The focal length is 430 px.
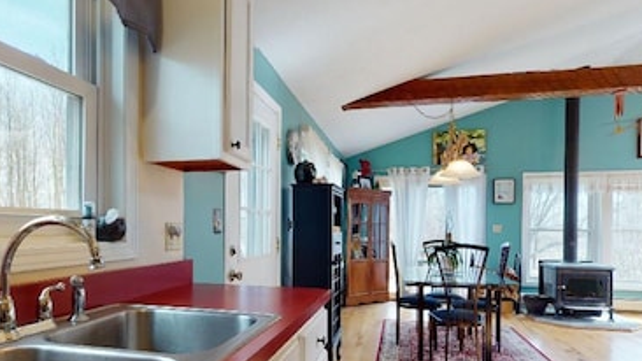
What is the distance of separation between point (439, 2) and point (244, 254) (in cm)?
206

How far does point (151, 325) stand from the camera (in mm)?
1163

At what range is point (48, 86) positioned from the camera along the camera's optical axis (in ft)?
3.90

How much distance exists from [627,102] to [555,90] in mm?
2666

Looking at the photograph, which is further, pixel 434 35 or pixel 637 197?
pixel 637 197

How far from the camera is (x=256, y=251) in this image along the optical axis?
285 cm

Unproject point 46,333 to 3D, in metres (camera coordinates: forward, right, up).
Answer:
(0.87, -0.59, -0.33)

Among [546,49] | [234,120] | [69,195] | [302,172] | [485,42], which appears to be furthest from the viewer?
[546,49]

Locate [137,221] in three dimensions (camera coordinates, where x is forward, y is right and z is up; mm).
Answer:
(1389, -609, -140)

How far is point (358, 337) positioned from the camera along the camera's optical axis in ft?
13.5

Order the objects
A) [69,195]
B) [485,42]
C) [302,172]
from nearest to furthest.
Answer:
1. [69,195]
2. [302,172]
3. [485,42]

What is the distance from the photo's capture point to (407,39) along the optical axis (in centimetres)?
346

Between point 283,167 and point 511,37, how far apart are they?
2447mm

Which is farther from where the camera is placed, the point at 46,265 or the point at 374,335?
the point at 374,335

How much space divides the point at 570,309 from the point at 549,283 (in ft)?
1.23

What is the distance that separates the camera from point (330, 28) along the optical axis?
2.83 metres

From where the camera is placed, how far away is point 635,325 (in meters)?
4.84

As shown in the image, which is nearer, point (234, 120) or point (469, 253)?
point (234, 120)

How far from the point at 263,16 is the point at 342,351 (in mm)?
2738

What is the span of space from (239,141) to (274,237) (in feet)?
5.64

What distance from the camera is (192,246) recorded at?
70.6 inches

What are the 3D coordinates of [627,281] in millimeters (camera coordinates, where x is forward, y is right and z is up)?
(5753, 4008, -1357)

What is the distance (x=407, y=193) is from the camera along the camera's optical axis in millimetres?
6502
